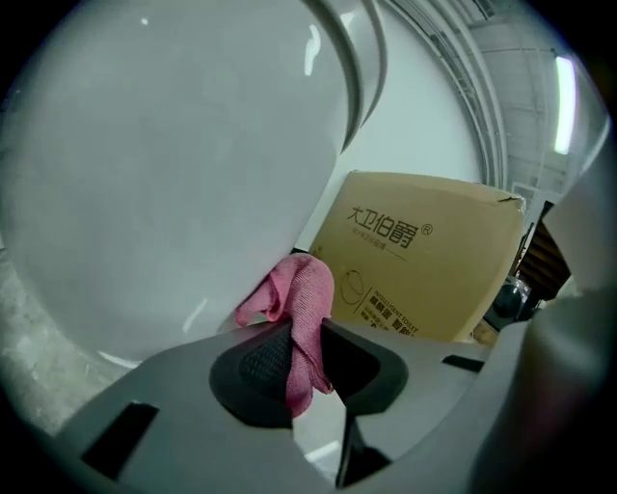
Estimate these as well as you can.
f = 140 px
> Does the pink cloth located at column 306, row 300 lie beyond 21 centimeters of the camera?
no
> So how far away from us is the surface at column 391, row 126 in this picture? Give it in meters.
0.722 meters
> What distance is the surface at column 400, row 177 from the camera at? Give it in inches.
18.2 inches
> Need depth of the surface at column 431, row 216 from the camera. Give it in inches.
13.2 inches
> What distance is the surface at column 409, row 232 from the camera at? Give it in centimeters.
38.7 centimeters
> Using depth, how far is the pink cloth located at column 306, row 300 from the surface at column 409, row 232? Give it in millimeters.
430 millimeters
